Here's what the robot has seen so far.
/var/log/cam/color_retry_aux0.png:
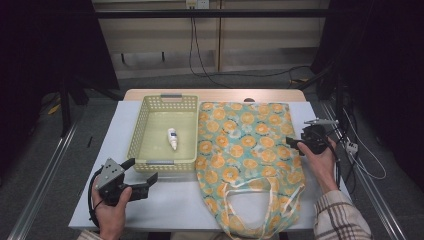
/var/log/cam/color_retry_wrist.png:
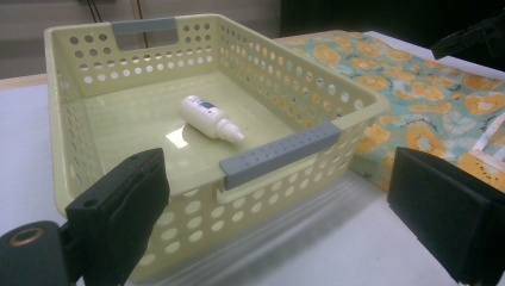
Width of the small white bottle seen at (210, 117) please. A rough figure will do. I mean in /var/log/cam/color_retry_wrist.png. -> approximately 31 millimeters
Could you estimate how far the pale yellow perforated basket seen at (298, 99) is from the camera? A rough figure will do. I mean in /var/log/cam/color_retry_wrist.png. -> approximately 272 millimeters
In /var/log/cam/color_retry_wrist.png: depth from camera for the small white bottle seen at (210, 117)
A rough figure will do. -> approximately 258 millimeters
